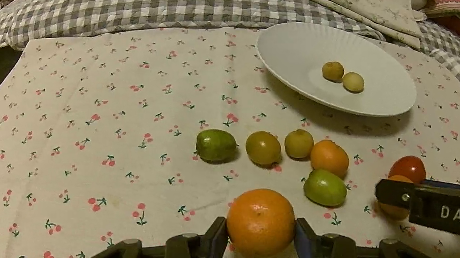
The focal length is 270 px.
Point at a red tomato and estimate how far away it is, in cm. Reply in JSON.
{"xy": [410, 167], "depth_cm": 22.8}
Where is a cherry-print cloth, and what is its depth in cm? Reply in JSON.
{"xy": [86, 159], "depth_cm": 21.7}
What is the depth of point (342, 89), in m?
0.333
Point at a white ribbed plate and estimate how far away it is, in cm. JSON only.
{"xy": [293, 50], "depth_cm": 34.8}
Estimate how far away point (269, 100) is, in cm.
29.8
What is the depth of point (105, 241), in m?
0.174
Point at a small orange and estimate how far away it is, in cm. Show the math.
Pixel: (261, 216)
Edge pixels: (226, 223), (294, 223)
Size in the image = 294 - 226 = 68 px
Physical size ~ 3.6 cm
Distance from the camera = focal length * physical size / size in the image = 270 * 3.6 / 68 = 14.3 cm
